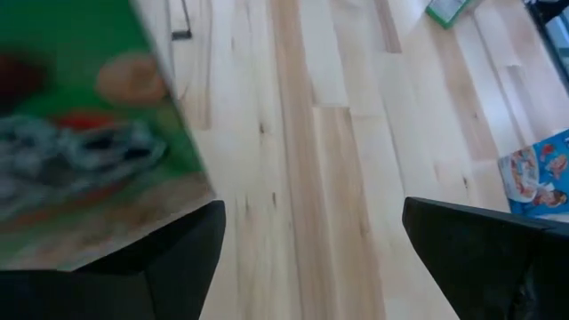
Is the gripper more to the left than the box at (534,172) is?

Yes

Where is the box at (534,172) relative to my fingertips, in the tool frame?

24.4 cm right, 5.4 cm down and 17.7 cm forward

